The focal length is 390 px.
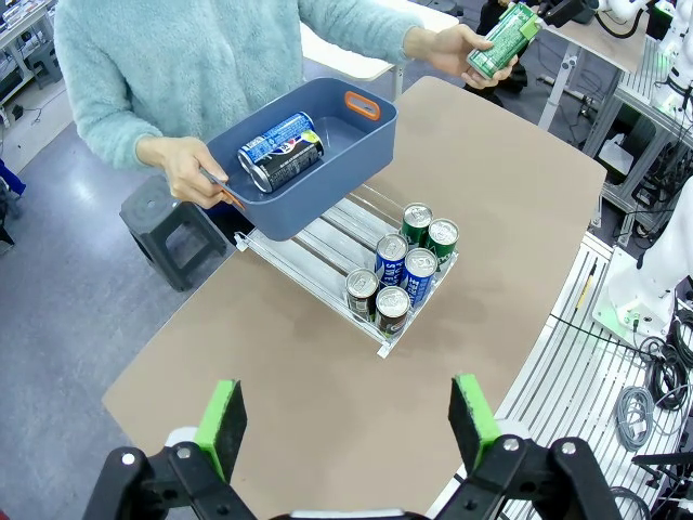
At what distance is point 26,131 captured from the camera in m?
2.547

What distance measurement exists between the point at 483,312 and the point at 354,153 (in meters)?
0.388

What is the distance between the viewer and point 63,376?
153.1 centimetres

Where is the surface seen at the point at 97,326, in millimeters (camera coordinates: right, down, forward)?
(-1253, 317, 1666)

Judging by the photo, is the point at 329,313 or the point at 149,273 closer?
the point at 329,313

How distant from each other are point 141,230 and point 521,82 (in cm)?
256.6

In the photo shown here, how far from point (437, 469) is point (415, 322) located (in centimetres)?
27.0

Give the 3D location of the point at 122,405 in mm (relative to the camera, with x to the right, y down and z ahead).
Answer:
(-439, 278, 640)

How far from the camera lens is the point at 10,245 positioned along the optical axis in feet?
6.217

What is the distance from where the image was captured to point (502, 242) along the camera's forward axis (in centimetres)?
77.6

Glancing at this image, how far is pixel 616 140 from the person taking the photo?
175.9 cm

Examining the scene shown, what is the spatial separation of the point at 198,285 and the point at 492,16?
6.736 feet

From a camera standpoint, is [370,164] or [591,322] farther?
[591,322]

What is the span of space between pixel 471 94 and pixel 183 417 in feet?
3.511

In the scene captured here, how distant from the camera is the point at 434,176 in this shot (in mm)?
862

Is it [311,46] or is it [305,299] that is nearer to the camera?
[305,299]

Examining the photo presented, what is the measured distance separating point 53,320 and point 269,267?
173.2 centimetres

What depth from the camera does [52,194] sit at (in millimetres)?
2127

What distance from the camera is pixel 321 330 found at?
27.71 inches

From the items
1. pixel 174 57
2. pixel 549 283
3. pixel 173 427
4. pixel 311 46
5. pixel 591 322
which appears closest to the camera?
pixel 174 57

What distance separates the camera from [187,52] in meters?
0.574

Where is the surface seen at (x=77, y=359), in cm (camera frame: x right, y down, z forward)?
(-134.8, 47.7, 158.0)

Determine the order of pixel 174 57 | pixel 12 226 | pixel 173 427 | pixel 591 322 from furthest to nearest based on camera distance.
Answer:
pixel 12 226 > pixel 591 322 > pixel 173 427 > pixel 174 57
